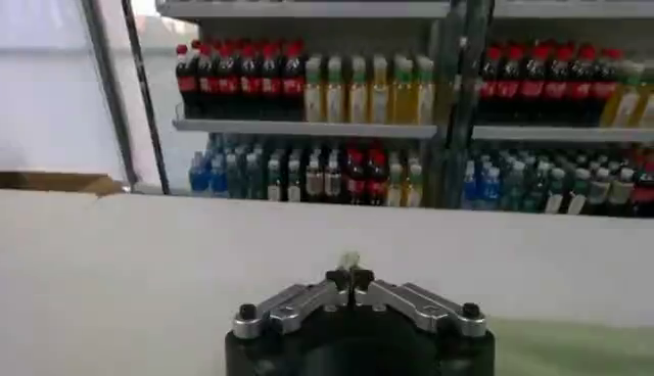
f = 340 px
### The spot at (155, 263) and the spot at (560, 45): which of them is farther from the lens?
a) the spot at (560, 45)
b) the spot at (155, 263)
a

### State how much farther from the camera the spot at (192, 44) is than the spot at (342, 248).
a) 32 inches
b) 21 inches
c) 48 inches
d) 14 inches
a

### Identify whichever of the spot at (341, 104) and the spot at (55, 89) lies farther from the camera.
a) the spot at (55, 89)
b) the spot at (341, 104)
a

